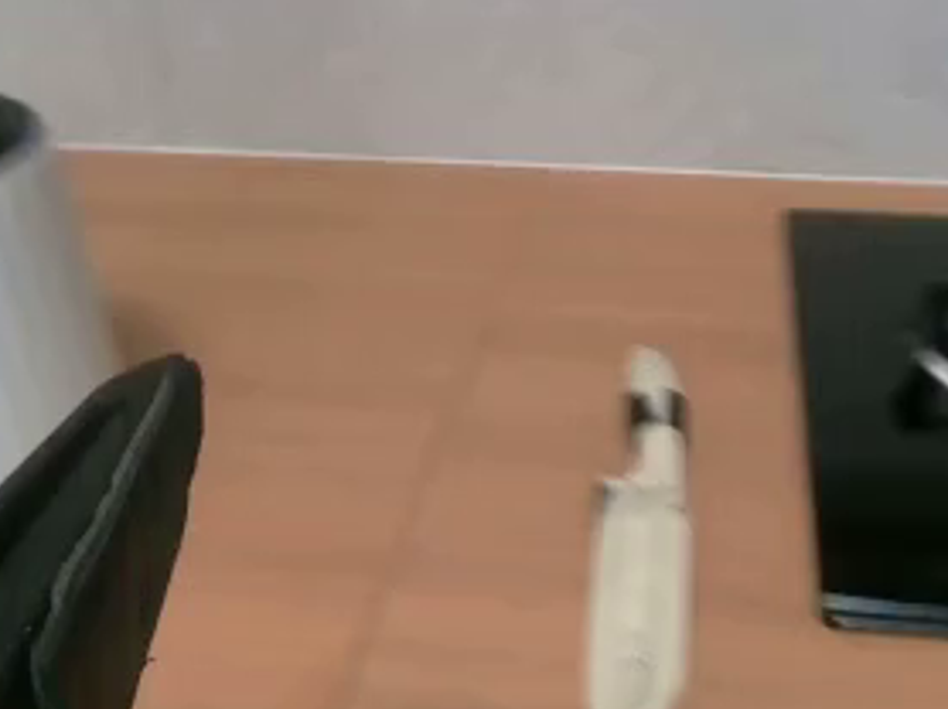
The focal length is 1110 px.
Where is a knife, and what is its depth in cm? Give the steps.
Pixel: (642, 587)
Opposite edges: (590, 548), (689, 553)
Apparent span = sqrt((689 - 590)**2 + (553 - 548)**2) = 99 px
Actual span ~ 4.3 cm
Depth = focal length * actual span / apparent span = 1110 * 4.3 / 99 = 48.2 cm
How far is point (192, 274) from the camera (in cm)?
70.9
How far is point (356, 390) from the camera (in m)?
0.596
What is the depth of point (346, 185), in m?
0.823
